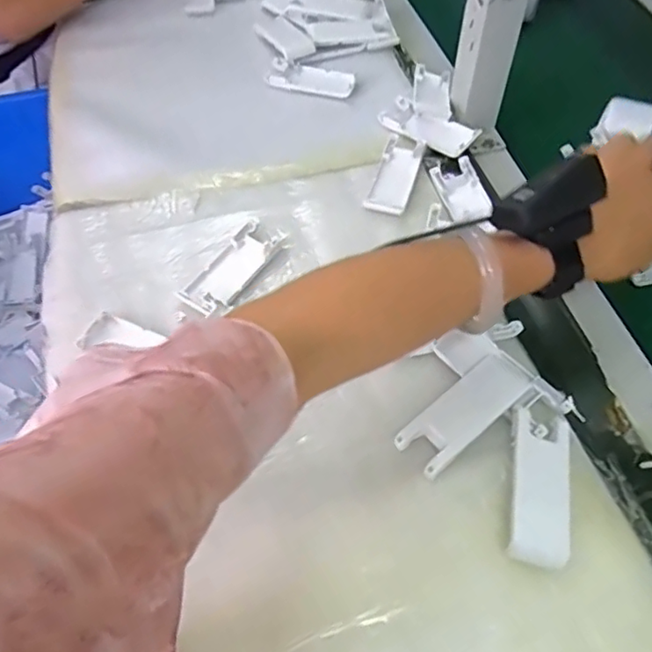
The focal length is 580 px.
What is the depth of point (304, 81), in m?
0.65
